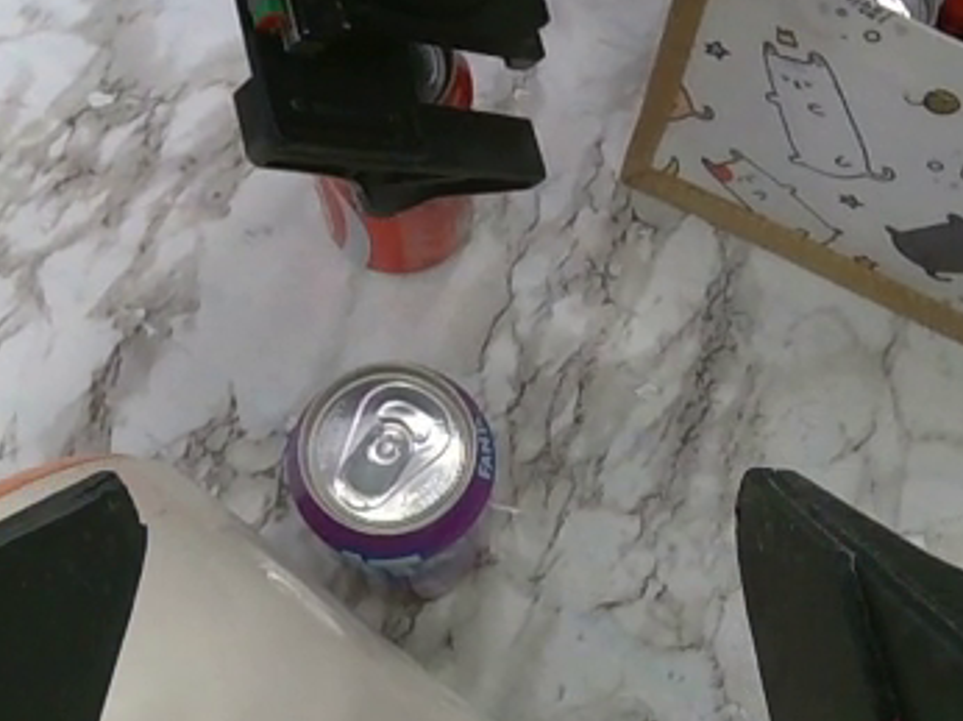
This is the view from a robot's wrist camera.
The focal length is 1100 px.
Edge to edge, how wide is the purple can at (391, 482)?
A) 0.031 m B) 0.015 m C) 0.064 m D) 0.007 m
Answer: C
Depth-wise, which is further back, the tan bag at (925, 193) or the purple can at (391, 482)?
A) the tan bag B) the purple can
Answer: A
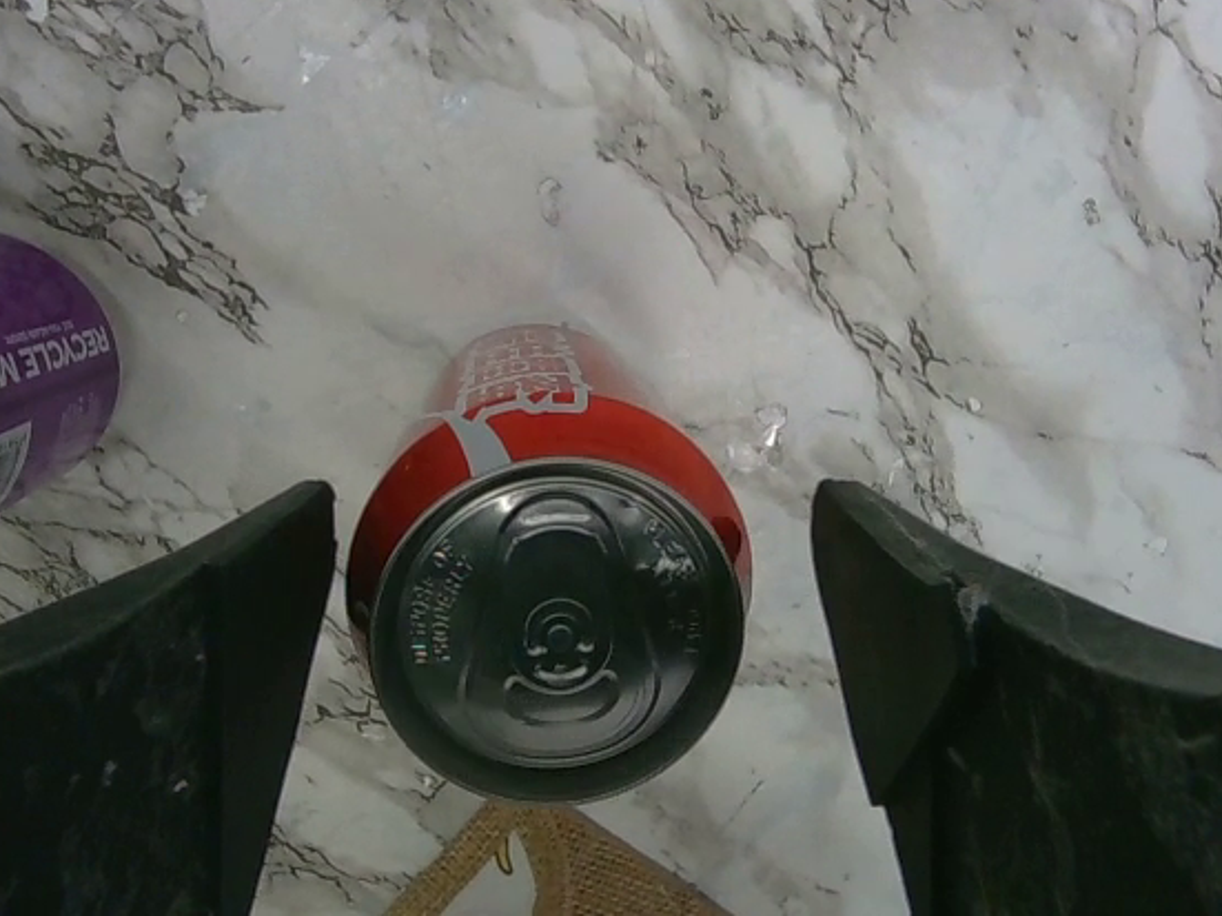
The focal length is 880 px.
Edge to edge, how wide is the red can at (555, 562)?
A) 0.515 m B) 0.126 m C) 0.255 m D) 0.063 m
Answer: D
